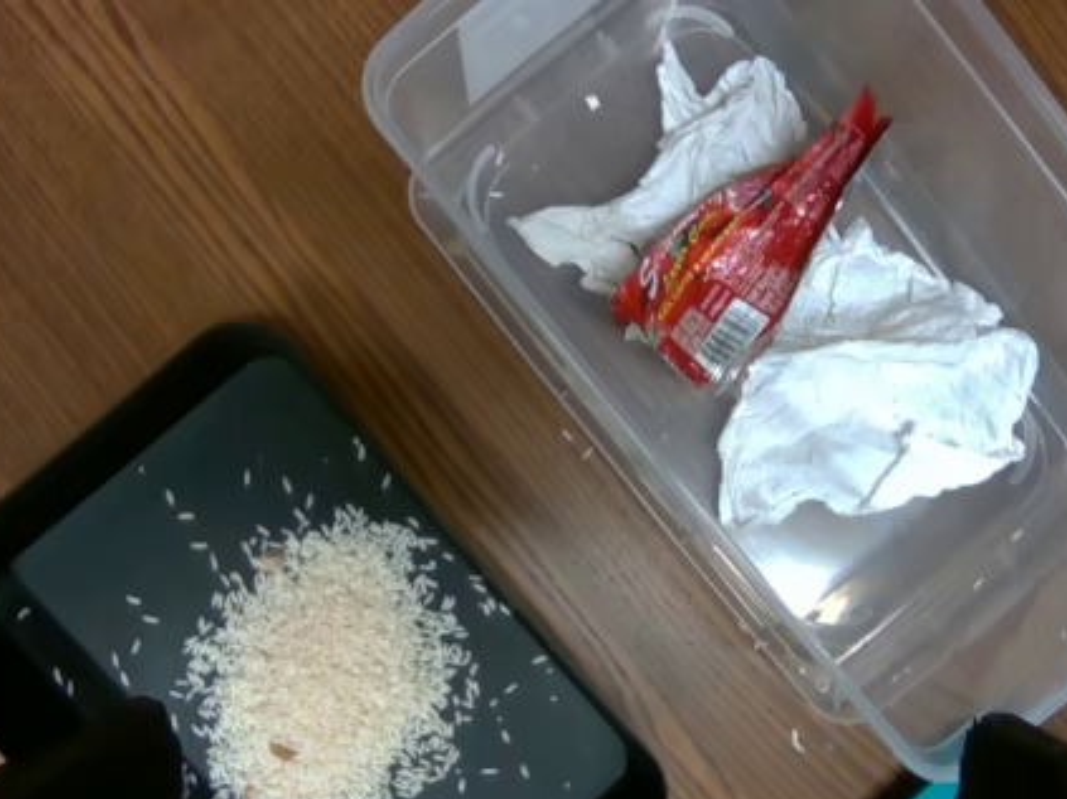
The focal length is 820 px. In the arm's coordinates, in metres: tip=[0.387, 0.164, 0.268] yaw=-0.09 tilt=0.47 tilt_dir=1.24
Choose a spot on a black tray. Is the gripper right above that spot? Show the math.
Black tray: pixel (18, 613)
Going straight down, the gripper lands at: (496, 532)
Gap right in the image ≈ -0.201 m
Gap up in the image ≈ -0.035 m
Image right, in the arm's axes = (cos(yaw), sin(yaw)) = (cos(-0.09), sin(-0.09)) = (0.996, -0.090)
Image up, in the arm's axes = (-sin(yaw), cos(yaw)) = (0.090, 0.996)
Move = gap right * image right + gap up * image up = -0.201 * (0.996, -0.090) + (-0.035) * (0.090, 0.996) = (-0.203, -0.017) m
New position = tip + move = (0.387, 0.164) + (-0.203, -0.017) = (0.184, 0.147) m
Length of the move = sqrt((-0.203)^2 + (-0.017)^2) = 0.204 m
Lined up (within 0.02 m)? 0.204 >= 0.02, so no
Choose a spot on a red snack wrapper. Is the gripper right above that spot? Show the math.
Red snack wrapper: pixel (707, 291)
Going straight down, the gripper lands at: (496, 532)
Gap right in the image ≈ 0.087 m
Gap up in the image ≈ 0.105 m
Image right, in the arm's axes = (cos(yaw), sin(yaw)) = (cos(-0.09), sin(-0.09)) = (0.996, -0.090)
Image up, in the arm's axes = (-sin(yaw), cos(yaw)) = (0.090, 0.996)
Move = gap right * image right + gap up * image up = 0.087 * (0.996, -0.090) + 0.105 * (0.090, 0.996) = (0.096, 0.097) m
New position = tip + move = (0.387, 0.164) + (0.096, 0.097) = (0.483, 0.261) m
Length of the move = sqrt(0.096^2 + 0.097^2) = 0.136 m
Lined up (within 0.02 m)? 0.136 >= 0.02, so no
